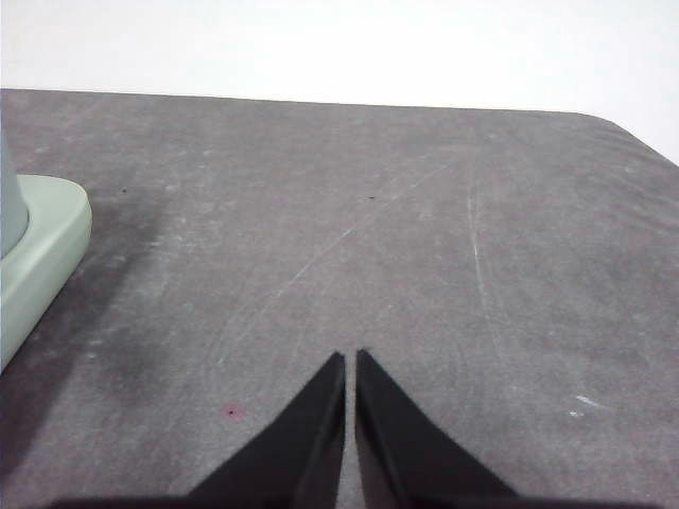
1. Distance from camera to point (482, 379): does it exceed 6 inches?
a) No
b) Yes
b) Yes
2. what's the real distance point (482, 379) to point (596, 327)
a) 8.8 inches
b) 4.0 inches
b) 4.0 inches
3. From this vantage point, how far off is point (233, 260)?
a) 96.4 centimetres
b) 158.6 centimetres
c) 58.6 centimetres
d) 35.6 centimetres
d) 35.6 centimetres
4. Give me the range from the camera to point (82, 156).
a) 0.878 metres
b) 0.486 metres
b) 0.486 metres
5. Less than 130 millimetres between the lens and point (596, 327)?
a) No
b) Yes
a) No
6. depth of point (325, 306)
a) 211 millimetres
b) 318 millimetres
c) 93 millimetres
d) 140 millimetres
b) 318 millimetres
